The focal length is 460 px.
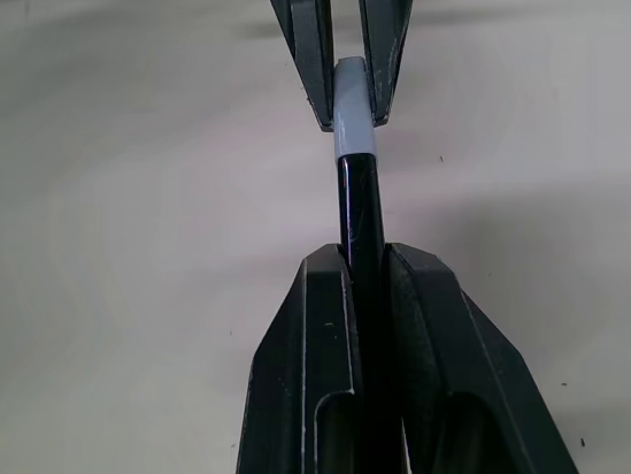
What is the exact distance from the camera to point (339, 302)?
7.0 cm

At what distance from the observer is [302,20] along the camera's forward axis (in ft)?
0.38

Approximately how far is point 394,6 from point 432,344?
0.282ft

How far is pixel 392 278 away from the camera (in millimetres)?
82

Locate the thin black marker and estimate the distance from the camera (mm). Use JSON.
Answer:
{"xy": [359, 207], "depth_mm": 95}

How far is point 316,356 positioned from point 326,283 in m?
0.01

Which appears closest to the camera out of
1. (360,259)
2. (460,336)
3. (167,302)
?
(460,336)

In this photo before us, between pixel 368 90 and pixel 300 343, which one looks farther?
pixel 368 90

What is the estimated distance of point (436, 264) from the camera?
0.255 ft

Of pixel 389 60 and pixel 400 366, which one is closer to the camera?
pixel 400 366

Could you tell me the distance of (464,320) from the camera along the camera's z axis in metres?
0.07

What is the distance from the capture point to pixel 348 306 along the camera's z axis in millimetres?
70

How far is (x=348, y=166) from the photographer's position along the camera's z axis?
0.10m

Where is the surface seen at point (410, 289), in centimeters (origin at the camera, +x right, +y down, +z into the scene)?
(1.5, 0.8, 7.2)

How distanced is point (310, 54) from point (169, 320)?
101 mm

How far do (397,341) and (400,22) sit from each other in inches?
3.08

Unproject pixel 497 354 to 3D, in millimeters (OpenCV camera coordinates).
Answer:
(25, 16, 63)

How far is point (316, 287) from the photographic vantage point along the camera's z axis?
73mm
